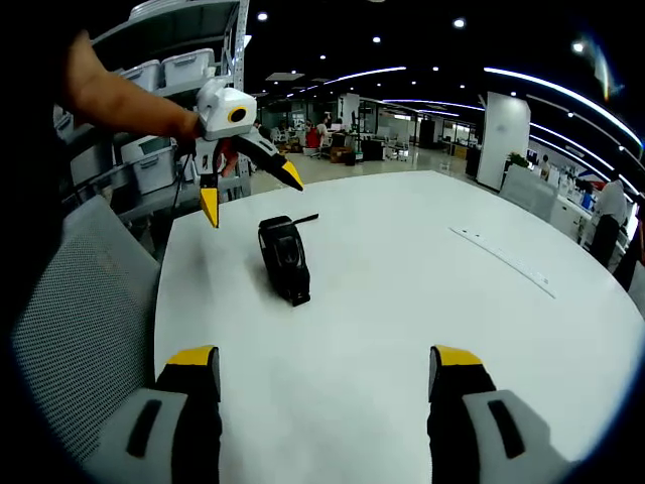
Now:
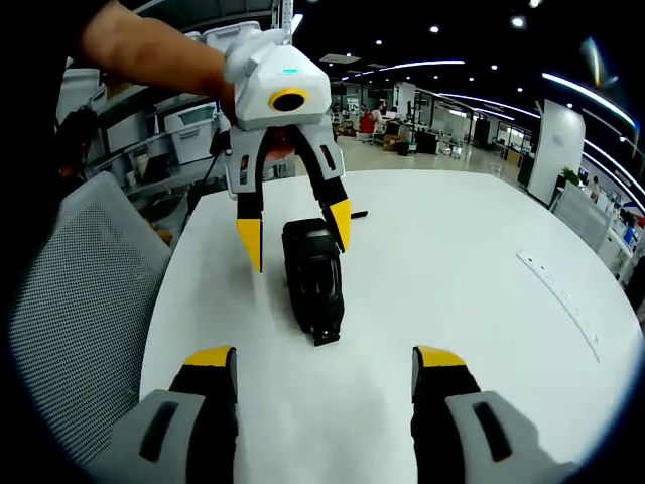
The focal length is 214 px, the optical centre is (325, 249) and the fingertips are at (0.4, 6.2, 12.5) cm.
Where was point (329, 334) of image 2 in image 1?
[302, 295]
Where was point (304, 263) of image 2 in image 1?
[277, 243]
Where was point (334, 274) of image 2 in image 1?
[299, 250]
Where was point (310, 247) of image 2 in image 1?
[280, 232]
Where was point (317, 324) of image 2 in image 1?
[293, 289]
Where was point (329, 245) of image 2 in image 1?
[294, 231]
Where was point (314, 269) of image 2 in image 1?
[286, 245]
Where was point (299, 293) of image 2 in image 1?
[277, 266]
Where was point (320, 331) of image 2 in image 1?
[296, 294]
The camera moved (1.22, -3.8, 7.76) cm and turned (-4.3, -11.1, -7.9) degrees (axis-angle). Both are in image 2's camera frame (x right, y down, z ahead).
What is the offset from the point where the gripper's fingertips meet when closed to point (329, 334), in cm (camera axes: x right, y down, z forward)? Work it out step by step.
In image 1: (302, 295)
Lens distortion: too large to triangulate
Depth: about 17.7 cm
Right of the camera: about 0.4 cm
Down from the camera: about 7.4 cm
Offset = (right, down, depth) - fingertips = (0.4, 7.4, 17.7) - (0.4, 6.2, 12.5) = (0.0, 1.2, 5.2) cm
If I closed now, would that point be between the fingertips? no
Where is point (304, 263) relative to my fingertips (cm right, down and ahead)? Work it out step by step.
In image 1: (277, 243)
Lens distortion: small
Without the rotation = (277, 243) rotated by (4.3, 11.1, 7.9) degrees = (321, 224)
Shift in y = 224 - 263 = -39 px
Pixels from centre = 224 - 249 = -25 px
Depth = (focal length * move down - pixels from centre * move ahead) / shift = (214 * (-3.8) - (-25) * 7.76) / (-39) = (-813.2 - (-194)) / (-39) = -619.2 / (-39) = 15.9 cm
Right of the camera = (x - centre x) * depth / focal length = (304 - 325) * 15.9 / 214 = -1.6 cm
Down from the camera = (y - centre y) * depth / focal length = (263 - 249) * 15.9 / 214 = 1.0 cm
Offset = (right, down, depth) - fingertips = (-1.6, 1.0, 15.9) - (0.4, 6.2, 12.5) = (-2.0, -5.2, 3.4) cm
If I closed now, would that point be between the fingertips? no
